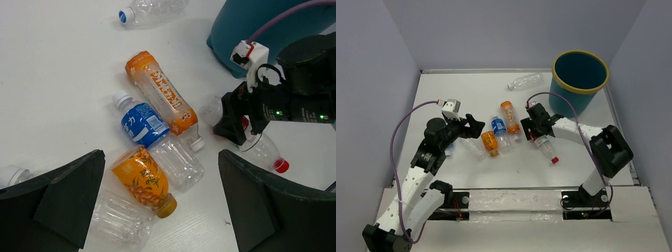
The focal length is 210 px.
please estimate depth for the white bottle cap near (11, 175)
Tell me briefly. Answer: Roughly 10.2 inches from the viewpoint.
camera to the long orange bottle near (160, 95) distance pls
Tell me briefly. Answer: Depth: 15.1 inches.
Can you tell how far the blue-labelled bottle near (140, 123) is from the camera? Tell me briefly. Answer: Around 13.5 inches.
As seen in the photo, which lies farther from the camera: the short orange bottle near (142, 179) or the point at (25, 40)? Answer in a sentence. Answer: The point at (25, 40) is further.
What distance separates the point at (87, 243) from the camera? Tell me briefly. Answer: About 11.7 inches.
If you stretched a string from the white bottle cap near (11, 175) straight to the point at (167, 13), how long would it be? Tell me briefly. Answer: Estimated: 20.6 inches.
Camera-to-point at (292, 109) range? Tell me briefly. Answer: Somewhere near 11.7 inches.
From this vantage point, how far off is the point at (106, 67)? Tell me briefly. Answer: Around 16.7 inches.
